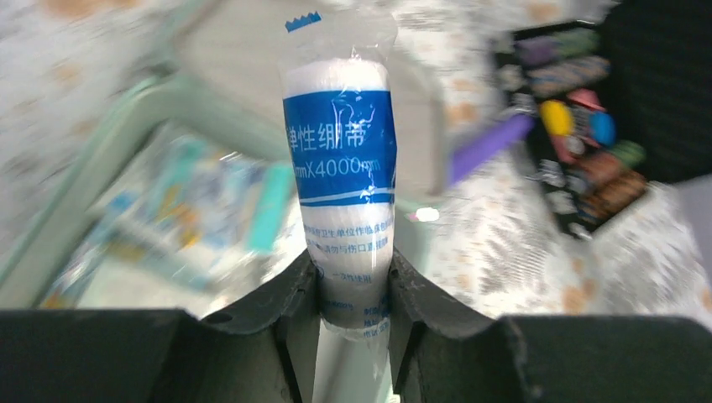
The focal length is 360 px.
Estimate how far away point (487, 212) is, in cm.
45.7
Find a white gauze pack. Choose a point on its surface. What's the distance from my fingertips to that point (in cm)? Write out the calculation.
Where the fingertips would meet: pixel (352, 251), depth ~ 14.9 cm
White gauze pack: pixel (334, 73), depth ~ 9.6 cm
Forward = object depth - fingertip depth = 9.6 - 14.9 = -5.3 cm
Right of the fingertips ~ -0.4 cm
Down from the fingertips ~ -5.4 cm
Straight-line distance = sqrt(forward**2 + right**2 + down**2) = sqrt((-5.3)**2 + (-0.4)**2 + (-5.4)**2) = 7.6 cm
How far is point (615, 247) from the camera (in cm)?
55.9
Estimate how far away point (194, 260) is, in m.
0.269
